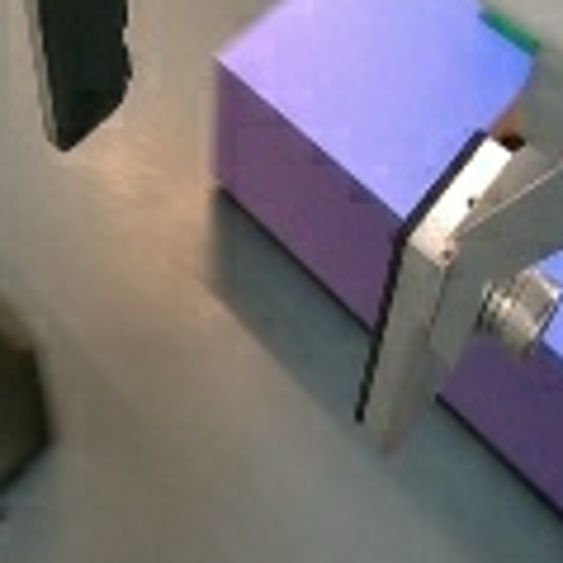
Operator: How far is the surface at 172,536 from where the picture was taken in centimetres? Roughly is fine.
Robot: 26 cm.
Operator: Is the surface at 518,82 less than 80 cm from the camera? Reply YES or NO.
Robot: YES.
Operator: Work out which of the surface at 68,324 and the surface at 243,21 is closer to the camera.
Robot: The surface at 68,324.
